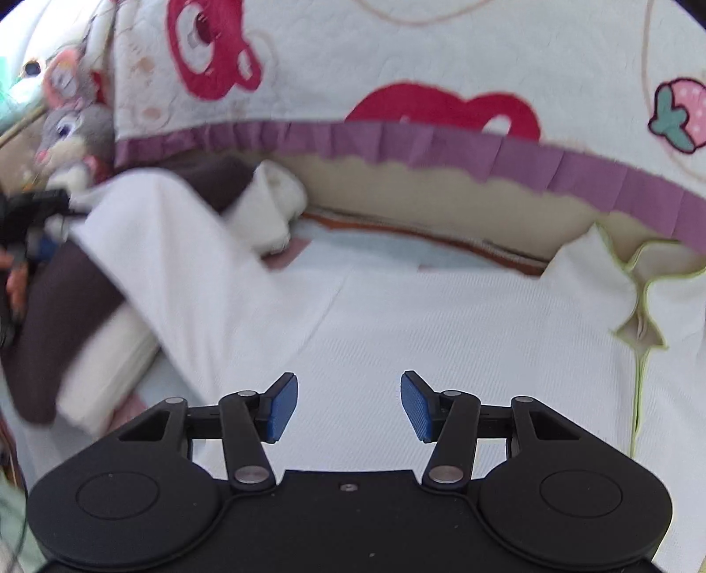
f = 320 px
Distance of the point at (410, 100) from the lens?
about 25 cm

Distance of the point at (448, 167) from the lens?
about 28 cm

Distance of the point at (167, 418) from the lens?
about 8 cm

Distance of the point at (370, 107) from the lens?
about 28 cm

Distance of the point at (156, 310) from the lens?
about 23 cm

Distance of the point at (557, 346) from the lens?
about 22 cm

